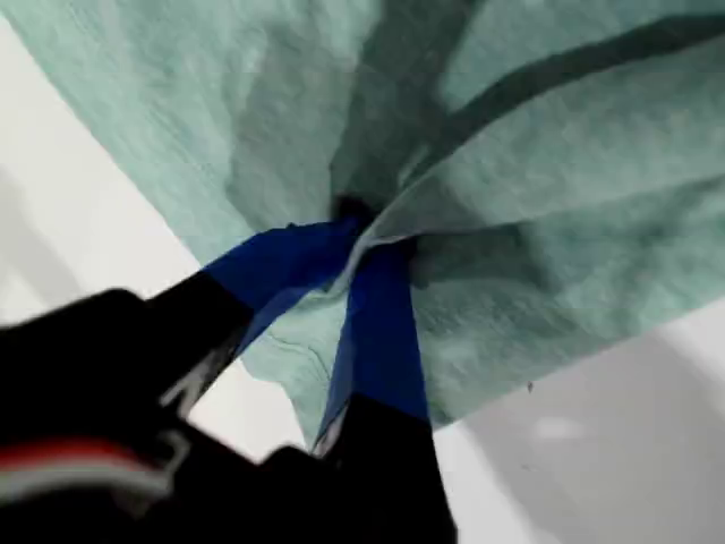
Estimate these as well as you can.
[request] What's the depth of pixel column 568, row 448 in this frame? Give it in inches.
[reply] 6.0 in
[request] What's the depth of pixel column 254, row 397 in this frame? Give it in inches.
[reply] 8.4 in
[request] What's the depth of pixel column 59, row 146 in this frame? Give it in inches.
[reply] 7.4 in
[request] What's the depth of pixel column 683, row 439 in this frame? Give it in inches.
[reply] 5.3 in
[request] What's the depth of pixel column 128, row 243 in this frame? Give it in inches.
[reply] 7.8 in
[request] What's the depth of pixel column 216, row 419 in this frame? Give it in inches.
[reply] 9.2 in
